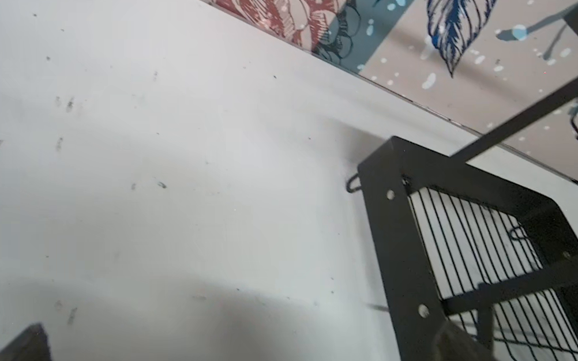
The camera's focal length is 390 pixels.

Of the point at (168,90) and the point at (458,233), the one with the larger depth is the point at (458,233).
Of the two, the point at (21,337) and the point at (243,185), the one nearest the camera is the point at (21,337).
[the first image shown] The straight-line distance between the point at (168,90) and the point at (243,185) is 114mm.
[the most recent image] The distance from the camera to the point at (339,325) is 350mm.
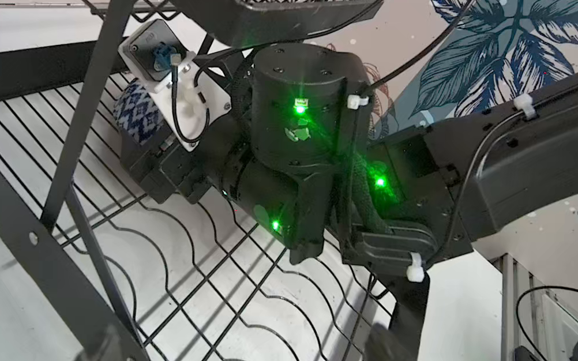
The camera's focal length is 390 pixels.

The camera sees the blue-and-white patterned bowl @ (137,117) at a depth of 369mm.
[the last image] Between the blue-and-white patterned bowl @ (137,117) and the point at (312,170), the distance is 212mm.
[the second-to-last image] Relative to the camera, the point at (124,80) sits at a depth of 335mm.
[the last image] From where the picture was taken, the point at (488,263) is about 701mm away.
